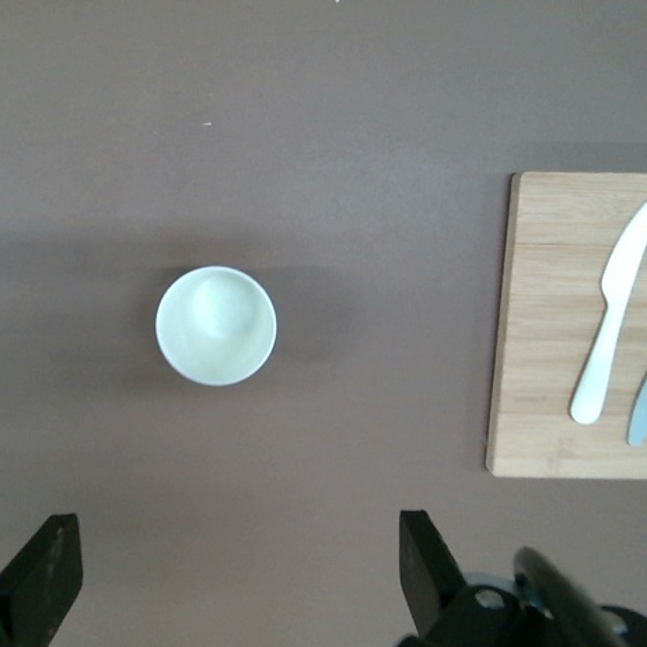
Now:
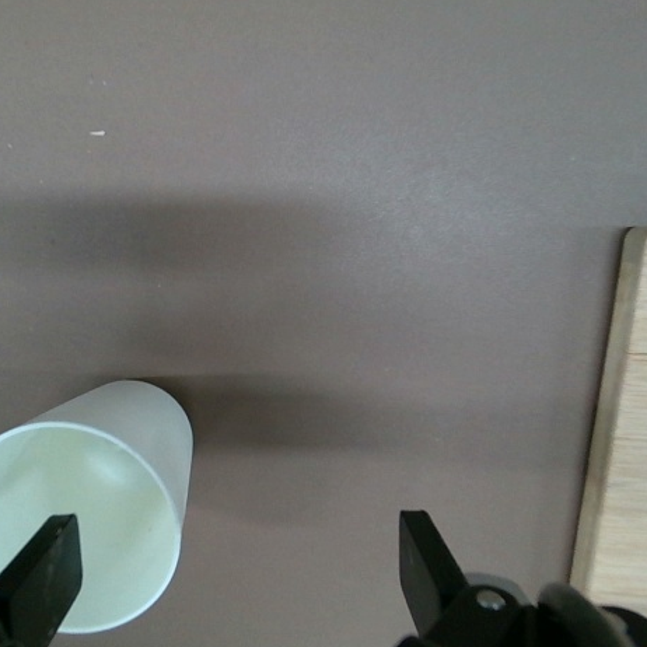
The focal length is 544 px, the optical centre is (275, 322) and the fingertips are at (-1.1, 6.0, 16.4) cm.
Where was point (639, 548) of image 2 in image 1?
[528, 361]
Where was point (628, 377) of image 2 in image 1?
[515, 257]
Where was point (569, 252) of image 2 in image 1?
[481, 189]
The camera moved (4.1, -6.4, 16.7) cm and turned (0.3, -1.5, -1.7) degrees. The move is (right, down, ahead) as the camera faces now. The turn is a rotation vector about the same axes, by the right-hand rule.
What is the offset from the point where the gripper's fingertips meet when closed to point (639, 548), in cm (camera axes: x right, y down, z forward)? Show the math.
Same point in image 1: (528, 361)
Lens distortion: small
Corrected for the turn = (528, 361) rotated by (-0.3, 1.5, 1.7) degrees = (544, 372)
Parallax in y = 372 - 548 = -176 px
Pixels from centre = 372 - 322 = 50 px
Depth = (focal length * move down - pixels from centre * move ahead) / parallax = (544 * (-6.4) - 50 * 16.7) / (-176) = (-3481.6 - 835) / (-176) = -4316.6 / (-176) = 24.5 cm
Right of the camera ~ 16.6 cm
Down from the camera ~ 10.3 cm
From the fingertips = (right, down, depth) - fingertips = (16.6, 10.3, 24.5) - (-1.1, 6.0, 16.4) = (17.7, 4.3, 8.1) cm
Between the fingers? no
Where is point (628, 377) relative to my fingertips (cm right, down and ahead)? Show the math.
Same point in image 1: (515, 257)
Lens distortion: small
Corrected for the turn = (515, 257) rotated by (-0.3, 1.5, 1.7) degrees = (534, 267)
Parallax in y = 267 - 377 = -110 px
Pixels from centre = 267 - 322 = -55 px
Depth = (focal length * move down - pixels from centre * move ahead) / parallax = (544 * (-6.4) - (-55) * 16.7) / (-110) = (-3481.6 - (-918.5)) / (-110) = -2563.1 / (-110) = 23.3 cm
Right of the camera ~ 15.3 cm
Down from the camera ~ 2.4 cm
From the fingertips = (right, down, depth) - fingertips = (15.3, 2.4, 23.3) - (-1.1, 6.0, 16.4) = (16.4, -3.6, 6.9) cm
Between the fingers? no
